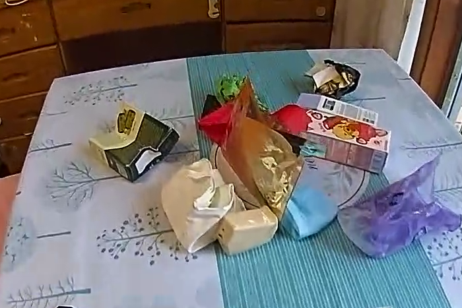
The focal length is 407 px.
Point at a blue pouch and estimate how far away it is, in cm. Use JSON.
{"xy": [308, 208], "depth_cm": 45.6}
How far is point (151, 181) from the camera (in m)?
0.518
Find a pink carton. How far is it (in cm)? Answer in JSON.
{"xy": [345, 139], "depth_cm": 50.5}
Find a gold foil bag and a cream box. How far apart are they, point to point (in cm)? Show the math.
Gold foil bag: pixel (262, 158), depth: about 42.4 cm
Cream box: pixel (249, 230), depth: about 41.5 cm
Gap in the image plane: about 7.6 cm
Depth gap = 42.4 - 41.5 = 0.9 cm
Total distance = sqrt(gap in the image plane^2 + depth gap^2) = sqrt(7.6^2 + 0.9^2) = 7.7 cm
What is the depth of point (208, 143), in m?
0.565
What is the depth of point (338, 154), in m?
0.521
